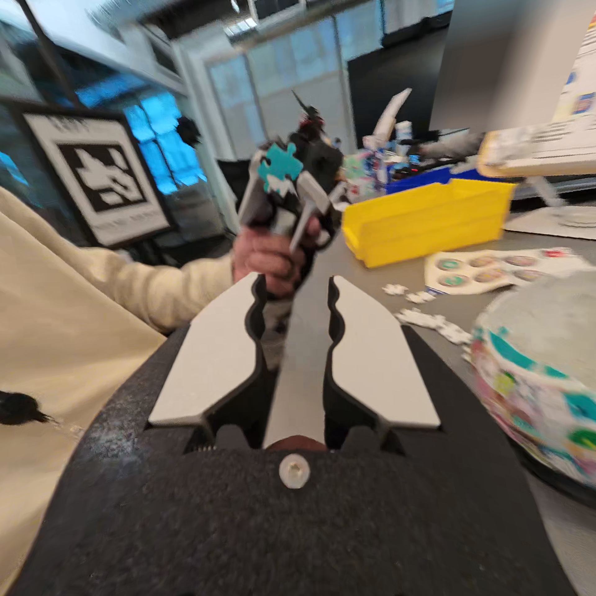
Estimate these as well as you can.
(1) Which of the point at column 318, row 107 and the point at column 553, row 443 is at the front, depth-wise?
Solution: the point at column 553, row 443
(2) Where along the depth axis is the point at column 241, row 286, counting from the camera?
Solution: 11.4 centimeters
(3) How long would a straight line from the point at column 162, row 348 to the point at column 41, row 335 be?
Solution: 30.7 centimeters
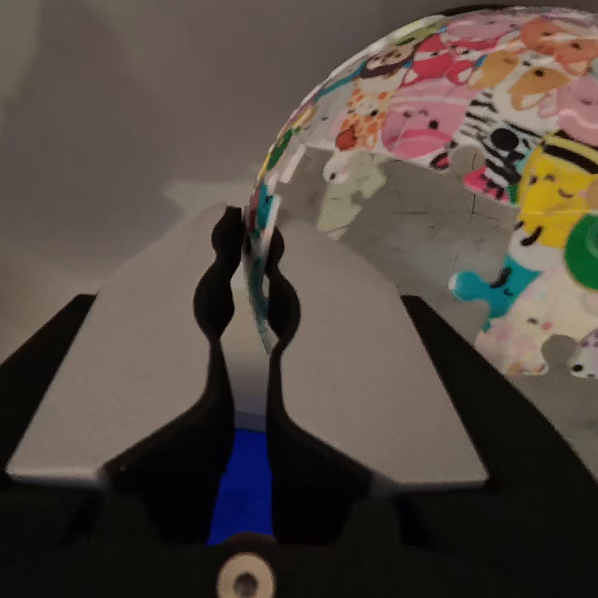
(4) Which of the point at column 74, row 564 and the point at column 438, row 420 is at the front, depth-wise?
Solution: the point at column 74, row 564
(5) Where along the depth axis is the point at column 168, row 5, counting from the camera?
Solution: 16.4 centimeters
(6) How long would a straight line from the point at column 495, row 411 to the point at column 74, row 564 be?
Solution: 6.0 centimeters
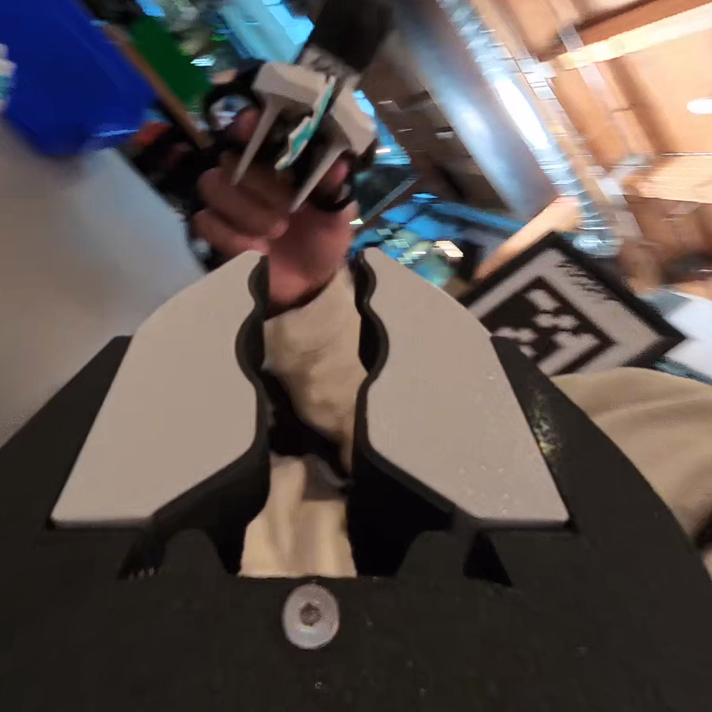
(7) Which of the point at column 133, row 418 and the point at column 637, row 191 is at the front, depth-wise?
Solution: the point at column 133, row 418
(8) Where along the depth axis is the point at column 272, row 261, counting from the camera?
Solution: 28.9 centimeters
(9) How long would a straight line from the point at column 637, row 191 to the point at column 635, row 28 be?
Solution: 143.2 centimeters
